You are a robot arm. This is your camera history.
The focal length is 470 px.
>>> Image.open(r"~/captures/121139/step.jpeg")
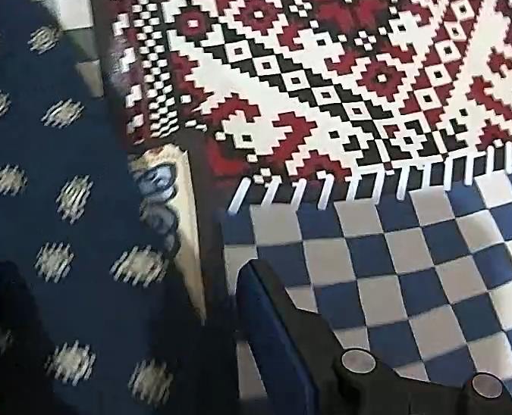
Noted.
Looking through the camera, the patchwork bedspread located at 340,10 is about nineteen centimetres away.
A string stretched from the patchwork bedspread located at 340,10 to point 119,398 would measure seventeen centimetres.
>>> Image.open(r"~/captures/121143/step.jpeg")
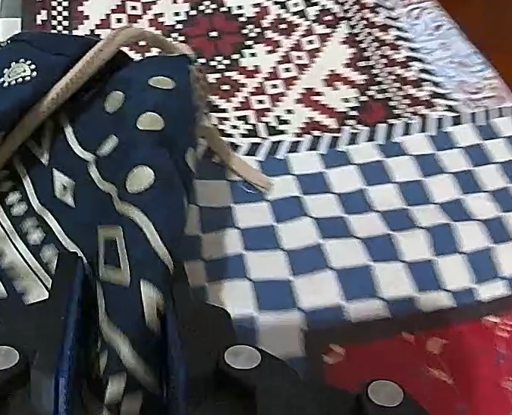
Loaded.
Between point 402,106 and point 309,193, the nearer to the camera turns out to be point 309,193.
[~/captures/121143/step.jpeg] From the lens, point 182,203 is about twelve centimetres away.
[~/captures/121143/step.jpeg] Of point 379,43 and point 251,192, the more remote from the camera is point 379,43.
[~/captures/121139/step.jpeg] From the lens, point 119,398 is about ten centimetres away.
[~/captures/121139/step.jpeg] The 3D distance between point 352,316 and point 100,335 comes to seven centimetres.
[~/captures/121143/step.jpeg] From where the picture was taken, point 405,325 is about fifteen centimetres away.
